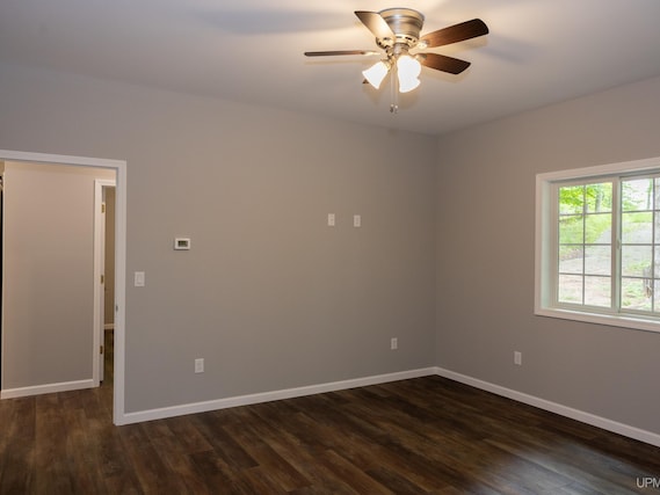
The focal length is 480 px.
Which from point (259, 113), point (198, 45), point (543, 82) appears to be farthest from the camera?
point (259, 113)

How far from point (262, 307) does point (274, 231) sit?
27.9 inches

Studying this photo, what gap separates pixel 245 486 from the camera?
287 cm

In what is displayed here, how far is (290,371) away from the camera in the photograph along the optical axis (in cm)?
457

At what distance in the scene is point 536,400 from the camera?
4321 millimetres

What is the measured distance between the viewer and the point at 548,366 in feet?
14.0

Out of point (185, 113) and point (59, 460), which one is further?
point (185, 113)

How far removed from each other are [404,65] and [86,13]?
5.79 ft

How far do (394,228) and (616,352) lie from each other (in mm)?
2347

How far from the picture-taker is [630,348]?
3.66 m

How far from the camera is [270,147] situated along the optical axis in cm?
445

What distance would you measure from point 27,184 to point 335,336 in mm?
3291

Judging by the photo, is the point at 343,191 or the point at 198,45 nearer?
the point at 198,45

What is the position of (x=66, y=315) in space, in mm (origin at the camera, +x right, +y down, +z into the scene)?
(-2579, 670, 4772)

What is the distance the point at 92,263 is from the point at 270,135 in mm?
2248

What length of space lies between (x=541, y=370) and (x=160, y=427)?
128 inches

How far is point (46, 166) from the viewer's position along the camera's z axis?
15.3 ft

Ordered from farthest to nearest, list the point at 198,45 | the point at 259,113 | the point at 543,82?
the point at 259,113 → the point at 543,82 → the point at 198,45

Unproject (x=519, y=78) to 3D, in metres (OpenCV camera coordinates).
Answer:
(1.41, -1.26, 3.60)

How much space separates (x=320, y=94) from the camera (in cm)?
404

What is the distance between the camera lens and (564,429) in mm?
3770

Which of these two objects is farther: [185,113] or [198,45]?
[185,113]

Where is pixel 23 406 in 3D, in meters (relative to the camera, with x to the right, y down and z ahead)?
(-2.67, 1.39, 4.26)
